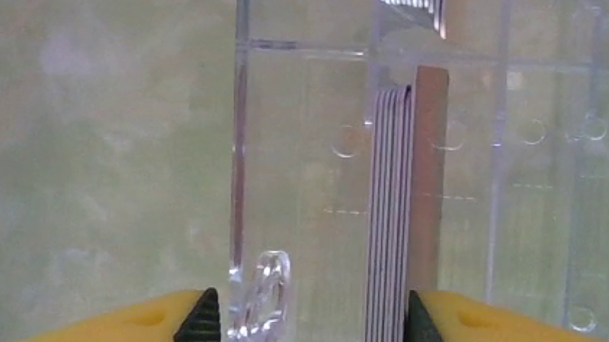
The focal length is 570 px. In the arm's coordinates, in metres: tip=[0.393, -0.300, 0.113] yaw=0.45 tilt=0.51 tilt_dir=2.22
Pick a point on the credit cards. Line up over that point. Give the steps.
Credit cards: pixel (391, 253)
Where the gripper would land: (344, 191)
Gap right in the picture ≈ 0.013 m
Gap up in the picture ≈ 0.005 m, after correcting for the viewing angle (in raw pixels, the point is below the landing spot)
Picture right, in the arm's axes = (cos(yaw), sin(yaw)) = (cos(0.45), sin(0.45)) = (0.900, 0.435)
Picture up, in the arm's axes = (-sin(yaw), cos(yaw)) = (-0.435, 0.900)
Move = gap right × picture right + gap up × picture up = 0.013 × (0.900, 0.435) + 0.005 × (-0.435, 0.900) = (0.010, 0.010) m
New position = tip + move = (0.393, -0.300) + (0.010, 0.010) = (0.403, -0.290) m
Length of the move = √(0.010² + 0.010²) = 0.014 m
Already lined up (within 0.02 m)? 0.014 < 0.02, so yes
